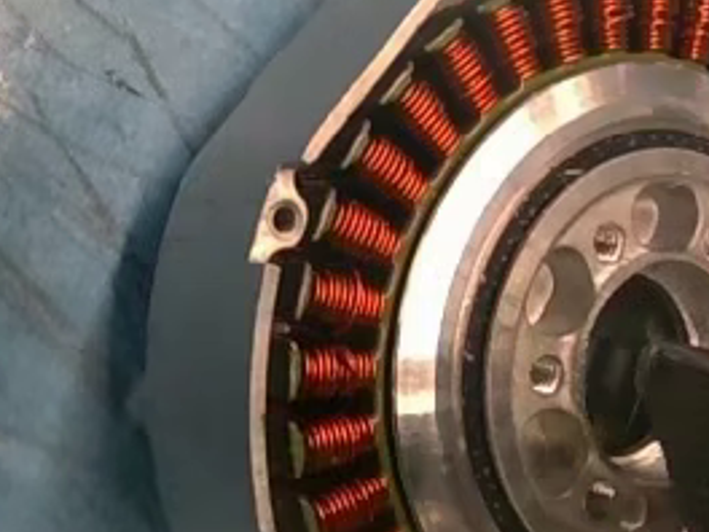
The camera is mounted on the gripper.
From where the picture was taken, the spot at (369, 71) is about 4.0 inches away.
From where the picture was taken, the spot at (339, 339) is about 4.2 inches away.
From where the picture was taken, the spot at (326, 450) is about 4.2 inches away.
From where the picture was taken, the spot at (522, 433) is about 4.5 inches away.
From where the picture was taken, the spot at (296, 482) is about 4.2 inches away.
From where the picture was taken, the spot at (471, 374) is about 4.4 inches away.
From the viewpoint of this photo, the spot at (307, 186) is 4.1 inches away.
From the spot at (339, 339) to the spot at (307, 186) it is 0.6 inches.
